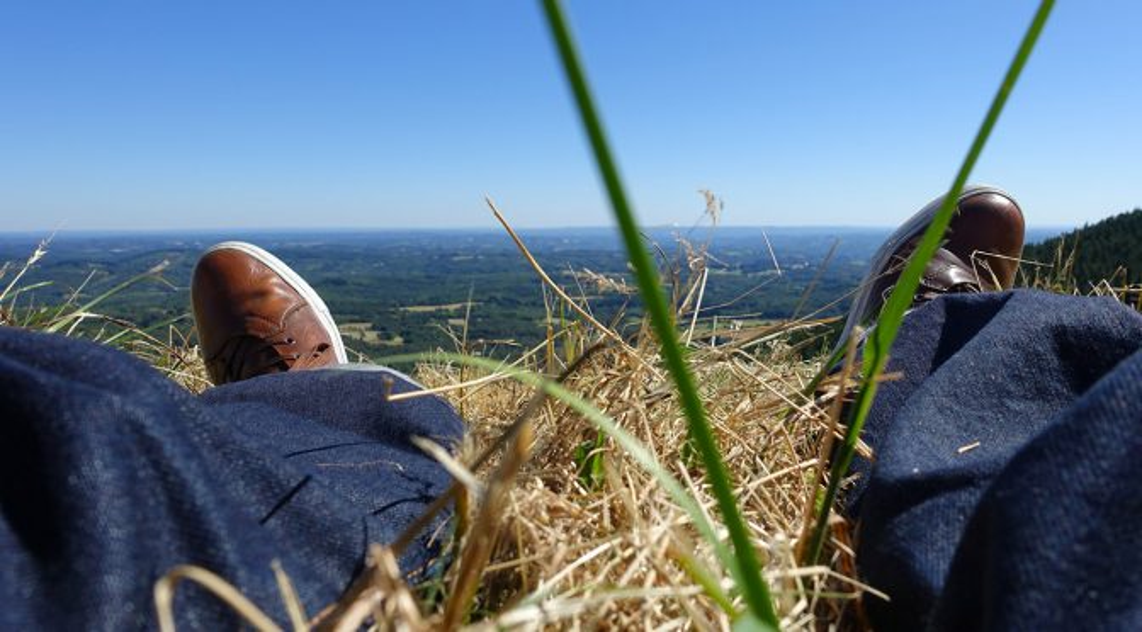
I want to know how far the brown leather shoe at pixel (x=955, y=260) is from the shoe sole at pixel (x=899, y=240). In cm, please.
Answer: About 6.5 cm apart.
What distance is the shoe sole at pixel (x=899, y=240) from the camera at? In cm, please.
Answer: I'd estimate 86.2 cm.
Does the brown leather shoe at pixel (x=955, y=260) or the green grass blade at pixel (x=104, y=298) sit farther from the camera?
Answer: That would be the brown leather shoe.
